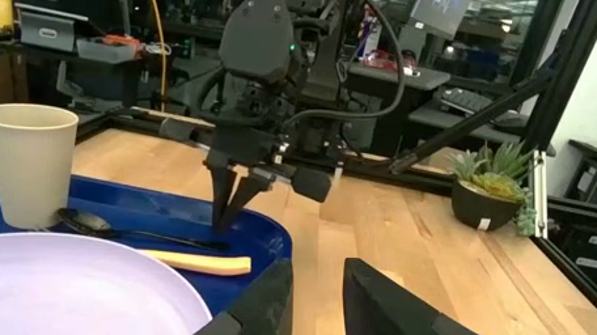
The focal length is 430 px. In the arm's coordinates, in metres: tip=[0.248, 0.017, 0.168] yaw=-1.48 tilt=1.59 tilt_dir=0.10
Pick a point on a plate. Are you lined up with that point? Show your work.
Plate: pixel (12, 305)
Spot straight below the gripper: below the image
Error right in the image ≈ -0.185 m
Error up in the image ≈ 0.181 m
Image right, in the arm's axes = (cos(yaw), sin(yaw)) = (cos(-1.48), sin(-1.48)) = (0.091, -0.996)
Image up, in the arm's axes = (-sin(yaw), cos(yaw)) = (0.996, 0.091)
Move = error right × image right + error up × image up = -0.185 × (0.091, -0.996) + 0.181 × (0.996, 0.091) = (0.163, 0.201) m
Goal = tip + move = (0.248, 0.017) + (0.163, 0.201) = (0.411, 0.218) m
Distance to move = √(0.163² + 0.201²) = 0.259 m
Lined up (within 0.02 m)? 0.259 ≥ 0.02, so no
